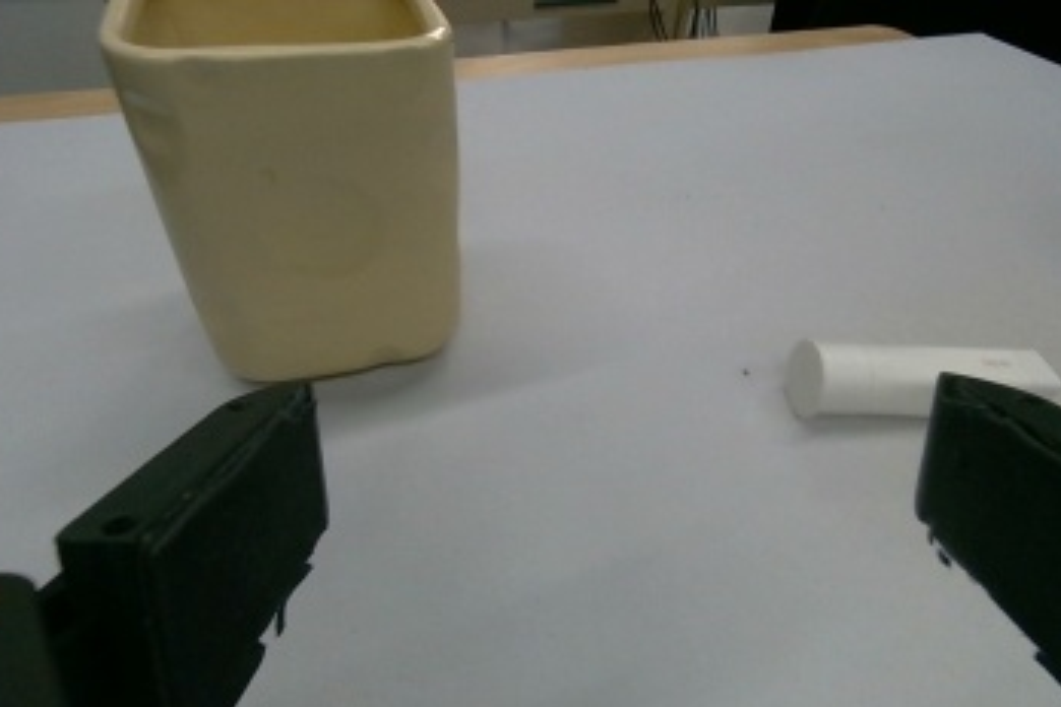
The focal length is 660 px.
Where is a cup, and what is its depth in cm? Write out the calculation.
Pixel: (288, 184)
Edge pixels: (153, 191), (458, 191)
Size in pixels = 458 - 153 = 305 px
Real size ~ 8.0 cm
Distance = focal length * real size / size in pixels = 660 * 8.0 / 305 = 17.3 cm
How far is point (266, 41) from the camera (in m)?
0.211
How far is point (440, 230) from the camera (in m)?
0.202
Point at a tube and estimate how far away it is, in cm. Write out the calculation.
Pixel: (913, 376)
Edge pixels: (785, 380), (1059, 380)
Size in pixels = 1059 - 785 = 274 px
Real size ~ 9.3 cm
Distance = focal length * real size / size in pixels = 660 * 9.3 / 274 = 22.4 cm
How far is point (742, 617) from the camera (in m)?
0.177
